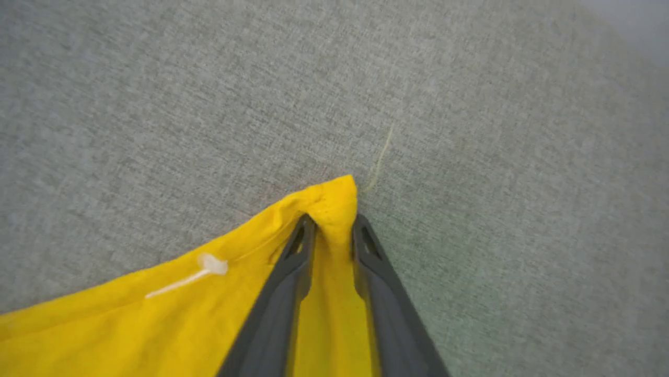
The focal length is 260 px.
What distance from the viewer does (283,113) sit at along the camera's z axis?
0.109m

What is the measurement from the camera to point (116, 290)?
9.0 centimetres

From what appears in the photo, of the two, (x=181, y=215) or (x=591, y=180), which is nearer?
(x=181, y=215)

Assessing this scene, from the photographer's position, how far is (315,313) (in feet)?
0.326

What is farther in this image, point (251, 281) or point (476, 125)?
point (476, 125)

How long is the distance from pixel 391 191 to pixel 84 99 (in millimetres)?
130

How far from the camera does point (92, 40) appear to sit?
98 millimetres

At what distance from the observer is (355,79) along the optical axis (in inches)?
4.54

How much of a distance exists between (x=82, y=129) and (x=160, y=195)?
1.54 inches

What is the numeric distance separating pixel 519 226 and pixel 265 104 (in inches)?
5.26

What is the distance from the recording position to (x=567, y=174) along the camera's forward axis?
5.19 inches

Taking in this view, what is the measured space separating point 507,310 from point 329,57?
14.7 centimetres

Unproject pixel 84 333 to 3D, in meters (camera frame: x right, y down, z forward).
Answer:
(-0.089, 0.053, 0.087)

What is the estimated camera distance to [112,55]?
3.91 inches

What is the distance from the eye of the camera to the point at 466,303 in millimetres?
119

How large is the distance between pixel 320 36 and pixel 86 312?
14.2 centimetres

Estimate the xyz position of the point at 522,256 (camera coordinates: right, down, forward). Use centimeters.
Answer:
(9.5, 3.5, 12.5)

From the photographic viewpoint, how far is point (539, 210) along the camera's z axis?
0.419ft

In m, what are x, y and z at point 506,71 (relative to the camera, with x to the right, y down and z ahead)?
(0.089, -0.059, 0.129)

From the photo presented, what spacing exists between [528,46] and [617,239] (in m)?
0.119

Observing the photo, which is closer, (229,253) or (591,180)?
(229,253)
